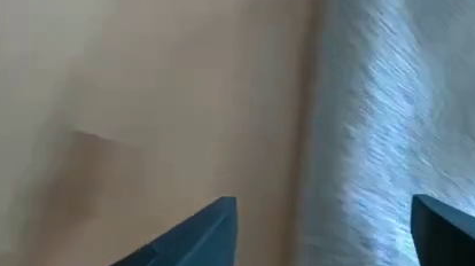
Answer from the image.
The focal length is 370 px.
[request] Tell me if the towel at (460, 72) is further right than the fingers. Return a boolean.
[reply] True
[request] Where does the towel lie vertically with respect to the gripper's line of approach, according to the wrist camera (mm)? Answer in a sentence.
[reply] Go 31mm up.
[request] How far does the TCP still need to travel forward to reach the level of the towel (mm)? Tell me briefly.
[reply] Estimated 61mm.
